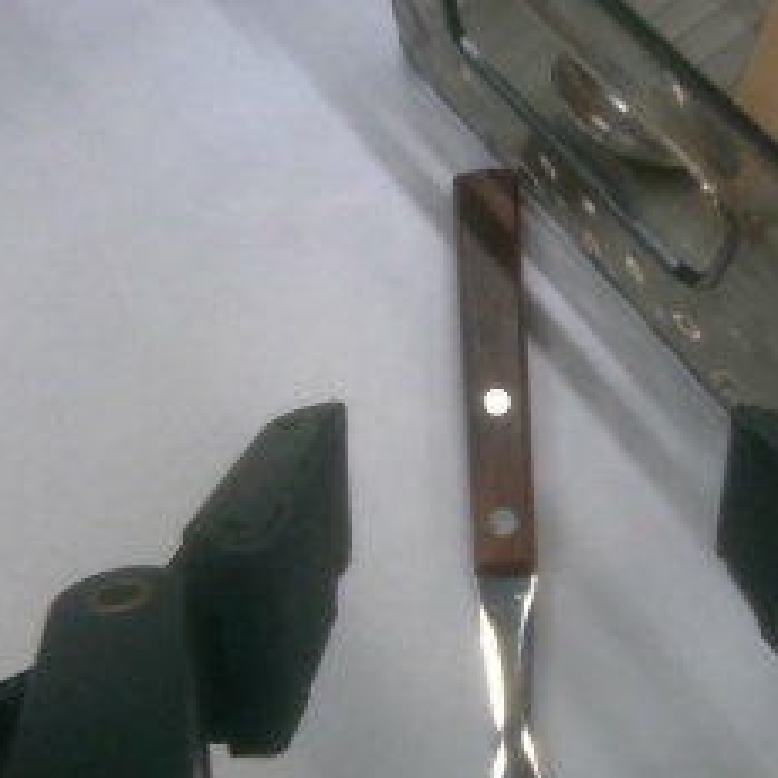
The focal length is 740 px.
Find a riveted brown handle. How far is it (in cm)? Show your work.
Pixel: (488, 197)
Opposite edges: (484, 174), (506, 573)
Span in pixels = √((506 − 484)² + (573 − 174)²) = 400 px
Physical span ≈ 9.6 cm
Depth = focal length × physical span / span in pixels = 740 × 9.6 / 400 = 17.8 cm
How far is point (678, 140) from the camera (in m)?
0.116
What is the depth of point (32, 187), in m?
0.200
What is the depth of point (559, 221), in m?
0.181
